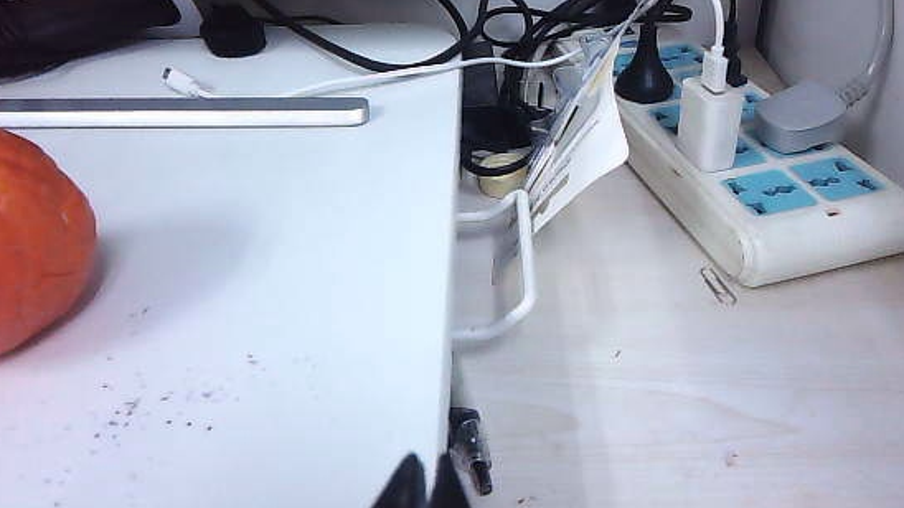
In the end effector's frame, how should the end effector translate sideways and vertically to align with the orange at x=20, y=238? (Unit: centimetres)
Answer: left by 14.0, then down by 5.5
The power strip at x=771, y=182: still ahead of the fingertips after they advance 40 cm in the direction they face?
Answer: no
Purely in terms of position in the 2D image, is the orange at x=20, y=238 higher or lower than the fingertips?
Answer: higher
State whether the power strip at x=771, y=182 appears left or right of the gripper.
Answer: right
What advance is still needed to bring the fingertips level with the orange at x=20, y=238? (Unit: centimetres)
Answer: 12.2
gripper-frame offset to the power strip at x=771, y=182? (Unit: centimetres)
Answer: right by 14.1, then down by 12.0, then forward by 26.5
